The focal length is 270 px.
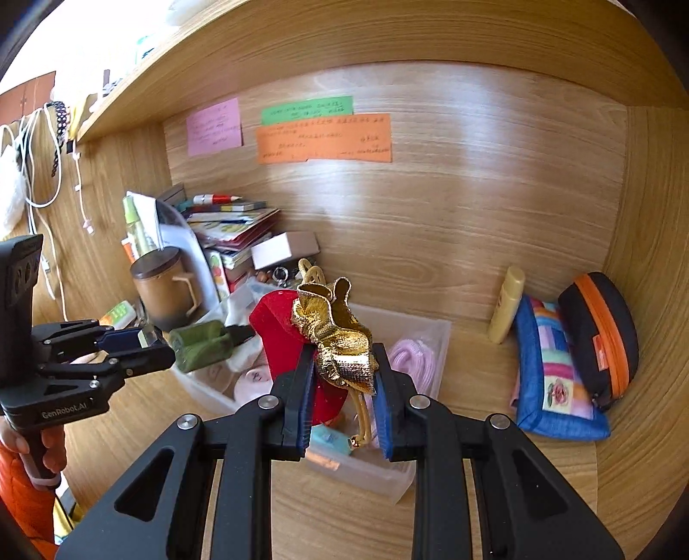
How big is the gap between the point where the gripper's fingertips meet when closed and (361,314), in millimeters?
153

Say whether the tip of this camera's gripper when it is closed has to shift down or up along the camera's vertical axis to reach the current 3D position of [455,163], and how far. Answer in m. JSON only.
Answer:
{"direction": "up", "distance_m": 0.182}

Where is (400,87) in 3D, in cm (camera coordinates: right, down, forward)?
(7.2, -23.4, 24.4)

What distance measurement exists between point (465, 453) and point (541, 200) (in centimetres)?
31.2

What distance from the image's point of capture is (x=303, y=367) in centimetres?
9.7

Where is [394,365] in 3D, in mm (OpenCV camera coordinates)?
(55, 80, 257)

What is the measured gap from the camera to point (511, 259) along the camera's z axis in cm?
29.6

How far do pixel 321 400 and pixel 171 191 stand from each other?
510 millimetres

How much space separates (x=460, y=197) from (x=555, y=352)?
211 millimetres

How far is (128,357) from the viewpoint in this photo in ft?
0.430

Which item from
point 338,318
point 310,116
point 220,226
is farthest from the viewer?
point 220,226

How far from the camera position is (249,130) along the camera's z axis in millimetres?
348

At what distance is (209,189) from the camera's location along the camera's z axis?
1.452 ft

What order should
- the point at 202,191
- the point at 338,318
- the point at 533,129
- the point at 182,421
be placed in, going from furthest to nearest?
the point at 202,191, the point at 533,129, the point at 338,318, the point at 182,421

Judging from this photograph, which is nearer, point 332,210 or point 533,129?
point 533,129

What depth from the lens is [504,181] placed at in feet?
0.833

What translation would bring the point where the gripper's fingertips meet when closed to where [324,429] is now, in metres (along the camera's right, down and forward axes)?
(-0.015, 0.094, 0.090)

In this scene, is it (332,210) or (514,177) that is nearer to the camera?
(514,177)

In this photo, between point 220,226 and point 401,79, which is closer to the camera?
point 401,79

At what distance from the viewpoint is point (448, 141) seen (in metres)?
0.260

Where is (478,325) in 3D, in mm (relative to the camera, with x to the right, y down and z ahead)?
(201, 57, 348)

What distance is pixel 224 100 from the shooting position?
1.079ft

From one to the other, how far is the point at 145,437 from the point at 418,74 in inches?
20.55

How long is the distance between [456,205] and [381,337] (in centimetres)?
18.5

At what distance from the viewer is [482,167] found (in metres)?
0.259

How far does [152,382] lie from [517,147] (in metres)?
0.545

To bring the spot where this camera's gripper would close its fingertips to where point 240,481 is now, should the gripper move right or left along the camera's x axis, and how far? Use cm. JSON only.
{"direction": "left", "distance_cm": 2.4}
